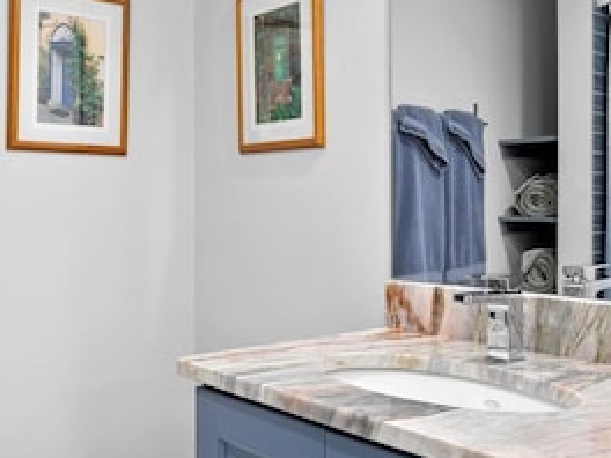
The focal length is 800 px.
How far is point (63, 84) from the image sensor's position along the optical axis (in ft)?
7.52

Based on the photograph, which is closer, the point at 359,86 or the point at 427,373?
the point at 427,373

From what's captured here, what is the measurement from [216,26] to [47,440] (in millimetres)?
1339

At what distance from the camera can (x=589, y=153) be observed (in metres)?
1.59

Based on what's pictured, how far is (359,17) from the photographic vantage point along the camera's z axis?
1.98m

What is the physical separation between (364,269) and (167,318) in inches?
32.1

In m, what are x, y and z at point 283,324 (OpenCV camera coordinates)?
(-0.07, 0.27, 2.26)

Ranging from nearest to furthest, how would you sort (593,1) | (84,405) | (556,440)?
(556,440), (593,1), (84,405)

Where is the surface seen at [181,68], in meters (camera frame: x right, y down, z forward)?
(-0.41, -0.52, 2.56)

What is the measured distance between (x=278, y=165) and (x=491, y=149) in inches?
26.4

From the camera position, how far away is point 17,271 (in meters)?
2.23

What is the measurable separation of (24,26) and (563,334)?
1.64 m

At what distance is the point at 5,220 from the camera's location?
2.21 metres

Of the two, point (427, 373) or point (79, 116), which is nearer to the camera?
point (427, 373)

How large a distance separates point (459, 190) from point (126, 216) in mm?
1078

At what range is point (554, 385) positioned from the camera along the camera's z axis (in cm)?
140

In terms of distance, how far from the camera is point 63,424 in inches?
91.6

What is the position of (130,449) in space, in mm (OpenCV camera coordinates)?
(-541, 678, 2467)

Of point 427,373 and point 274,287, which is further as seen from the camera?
point 274,287

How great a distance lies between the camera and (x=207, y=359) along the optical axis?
1550 millimetres

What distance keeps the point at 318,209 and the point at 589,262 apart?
76 centimetres

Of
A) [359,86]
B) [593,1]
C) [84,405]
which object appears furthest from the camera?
[84,405]

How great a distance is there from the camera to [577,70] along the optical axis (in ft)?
5.24
